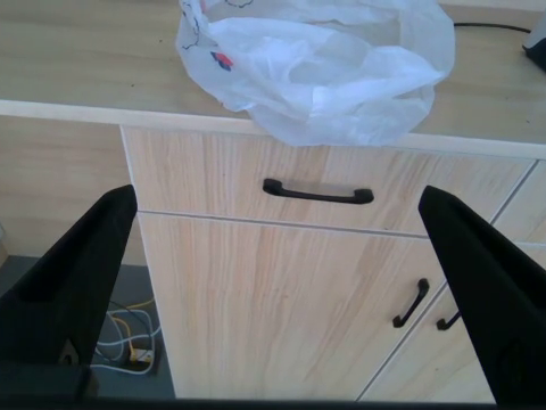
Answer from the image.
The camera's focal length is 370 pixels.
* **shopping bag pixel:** (328, 63)
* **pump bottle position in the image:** no pump bottle in view
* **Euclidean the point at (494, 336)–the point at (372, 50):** 27.6 centimetres
